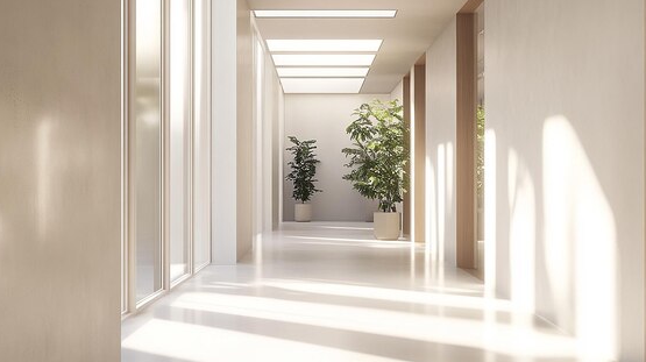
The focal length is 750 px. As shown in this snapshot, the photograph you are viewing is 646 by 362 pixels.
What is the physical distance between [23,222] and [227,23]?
7671 millimetres

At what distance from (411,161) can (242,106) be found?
5.92 m

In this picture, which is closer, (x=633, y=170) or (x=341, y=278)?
(x=633, y=170)

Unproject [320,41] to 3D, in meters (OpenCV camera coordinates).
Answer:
(-0.04, -2.52, 13.48)

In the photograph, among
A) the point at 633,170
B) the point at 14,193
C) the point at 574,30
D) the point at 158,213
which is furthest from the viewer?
the point at 158,213

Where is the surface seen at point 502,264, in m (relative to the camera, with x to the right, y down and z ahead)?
(1.84, 0.86, 7.62)

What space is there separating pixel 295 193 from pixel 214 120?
12.3m

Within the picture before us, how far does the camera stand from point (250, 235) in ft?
39.9

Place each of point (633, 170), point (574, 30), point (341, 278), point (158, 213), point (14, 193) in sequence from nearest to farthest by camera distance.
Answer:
1. point (14, 193)
2. point (633, 170)
3. point (574, 30)
4. point (158, 213)
5. point (341, 278)

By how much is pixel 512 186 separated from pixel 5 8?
18.9ft

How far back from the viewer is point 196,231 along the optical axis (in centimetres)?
909

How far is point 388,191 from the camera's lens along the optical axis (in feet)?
51.1

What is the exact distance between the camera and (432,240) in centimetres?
1267

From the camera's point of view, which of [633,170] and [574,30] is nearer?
[633,170]

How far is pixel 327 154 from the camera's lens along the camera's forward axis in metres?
22.8

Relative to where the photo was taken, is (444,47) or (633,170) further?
(444,47)

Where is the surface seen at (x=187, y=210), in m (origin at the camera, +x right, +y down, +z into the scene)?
(-1.52, 0.33, 8.42)

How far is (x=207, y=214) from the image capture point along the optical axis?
31.5 feet

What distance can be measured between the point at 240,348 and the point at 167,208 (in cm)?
254

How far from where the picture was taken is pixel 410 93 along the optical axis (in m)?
17.2

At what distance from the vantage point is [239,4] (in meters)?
9.81

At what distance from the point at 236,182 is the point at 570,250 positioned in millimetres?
5397

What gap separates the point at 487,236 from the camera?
827 centimetres
